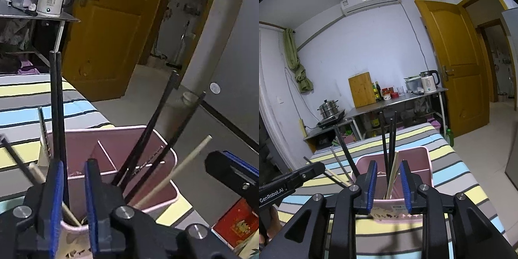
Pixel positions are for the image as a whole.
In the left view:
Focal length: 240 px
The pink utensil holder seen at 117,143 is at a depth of 286 millimeters.
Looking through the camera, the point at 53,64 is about 158 millimeters away.
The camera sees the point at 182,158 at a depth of 1316 millimeters.
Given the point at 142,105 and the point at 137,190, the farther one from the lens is the point at 142,105.
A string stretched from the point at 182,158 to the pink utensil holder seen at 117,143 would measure 1089 millimeters.
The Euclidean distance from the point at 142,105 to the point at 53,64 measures 2226 millimeters.
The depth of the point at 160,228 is 80 millimeters.
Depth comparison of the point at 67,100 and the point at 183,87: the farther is the point at 183,87.
